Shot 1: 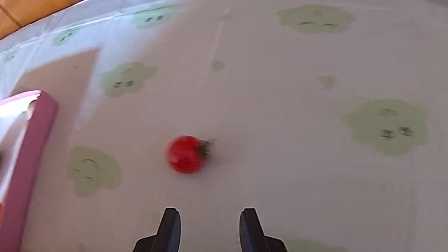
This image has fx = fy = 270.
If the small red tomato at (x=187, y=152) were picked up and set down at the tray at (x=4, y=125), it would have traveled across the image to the left.
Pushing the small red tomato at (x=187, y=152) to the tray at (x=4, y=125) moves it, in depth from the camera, farther
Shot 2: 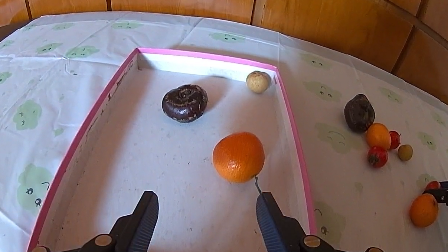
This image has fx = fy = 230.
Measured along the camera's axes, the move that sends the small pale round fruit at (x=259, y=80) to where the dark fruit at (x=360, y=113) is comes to 13.5 cm right, 3.8 cm down and 1.6 cm back.
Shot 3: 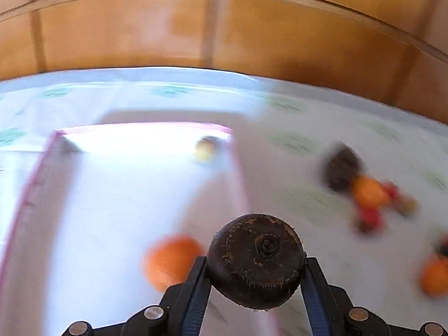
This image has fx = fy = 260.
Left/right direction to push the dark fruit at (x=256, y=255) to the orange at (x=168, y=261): left.
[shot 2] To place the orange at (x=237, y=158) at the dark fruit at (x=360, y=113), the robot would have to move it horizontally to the right in the image.
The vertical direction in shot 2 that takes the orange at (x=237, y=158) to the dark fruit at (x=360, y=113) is up.
